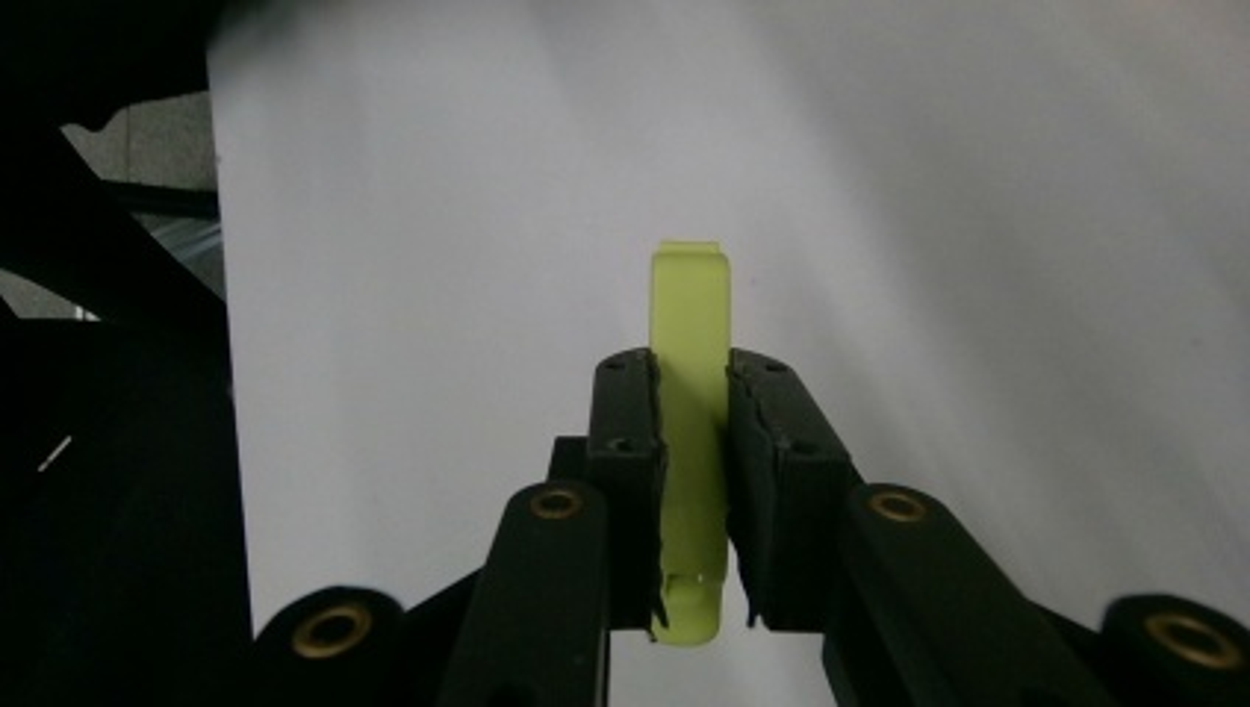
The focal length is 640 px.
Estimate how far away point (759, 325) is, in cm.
17.9
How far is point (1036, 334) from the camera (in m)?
0.158
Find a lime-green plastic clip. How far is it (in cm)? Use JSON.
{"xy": [688, 263], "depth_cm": 9.6}
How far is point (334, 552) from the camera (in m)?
0.192
